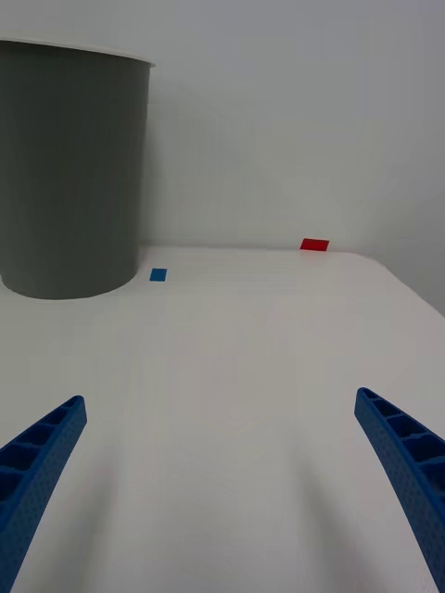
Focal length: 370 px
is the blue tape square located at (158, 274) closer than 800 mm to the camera yes
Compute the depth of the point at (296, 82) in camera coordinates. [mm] roughly 467 mm
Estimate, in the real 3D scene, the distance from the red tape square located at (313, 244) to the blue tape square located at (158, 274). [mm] roughly 268 mm
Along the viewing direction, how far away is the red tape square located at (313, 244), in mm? roughly 588 mm
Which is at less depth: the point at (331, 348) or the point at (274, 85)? the point at (331, 348)
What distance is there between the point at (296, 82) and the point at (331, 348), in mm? roughly 350 mm
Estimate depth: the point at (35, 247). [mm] roughly 354 mm
